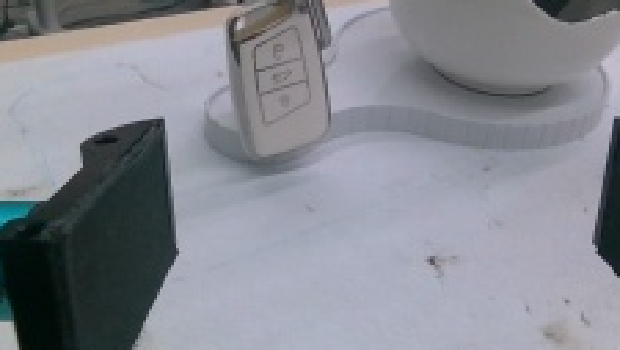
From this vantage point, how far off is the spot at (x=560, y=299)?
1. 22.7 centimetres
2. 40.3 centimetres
1
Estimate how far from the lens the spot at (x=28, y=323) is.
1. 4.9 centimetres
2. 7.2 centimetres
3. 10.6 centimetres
2
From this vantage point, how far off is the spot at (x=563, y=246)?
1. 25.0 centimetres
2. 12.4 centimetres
1
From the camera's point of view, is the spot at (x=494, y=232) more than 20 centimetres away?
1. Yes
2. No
1
